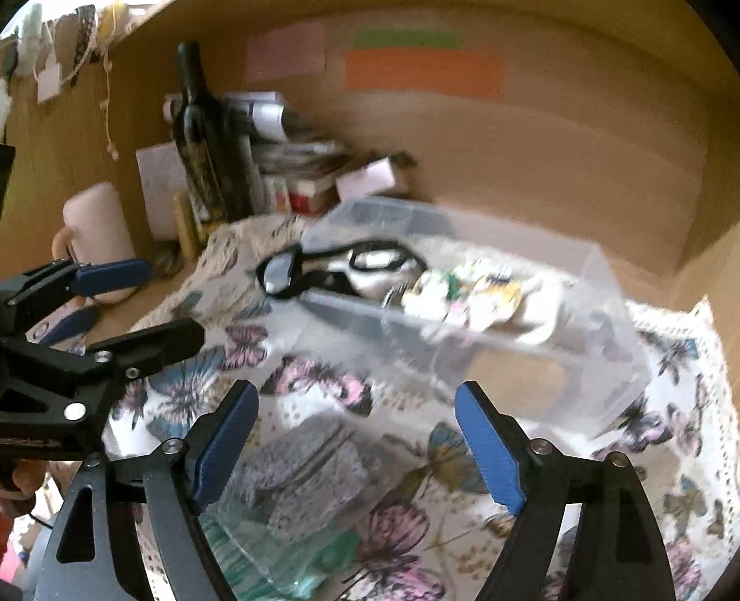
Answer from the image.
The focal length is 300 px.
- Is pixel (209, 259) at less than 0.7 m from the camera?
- Yes
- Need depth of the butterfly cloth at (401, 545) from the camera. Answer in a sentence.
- The range from the camera to the butterfly cloth at (401, 545) is 0.117 m.
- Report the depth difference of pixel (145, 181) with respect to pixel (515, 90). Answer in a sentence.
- The distance from the camera to pixel (145, 181) exceeds that to pixel (515, 90) by 0.055 m.
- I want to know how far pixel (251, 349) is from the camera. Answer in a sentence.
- Pixel (251, 349) lies at roughly 0.225 m from the camera.
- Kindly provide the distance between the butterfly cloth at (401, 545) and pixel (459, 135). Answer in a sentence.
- The direct distance between the butterfly cloth at (401, 545) and pixel (459, 135) works out to 0.403 m.
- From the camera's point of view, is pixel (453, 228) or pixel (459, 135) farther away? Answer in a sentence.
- Of pixel (459, 135) and pixel (453, 228), the one sitting further away is pixel (459, 135).
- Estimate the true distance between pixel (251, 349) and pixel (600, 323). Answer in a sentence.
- Between pixel (251, 349) and pixel (600, 323), the distance is 0.283 m.
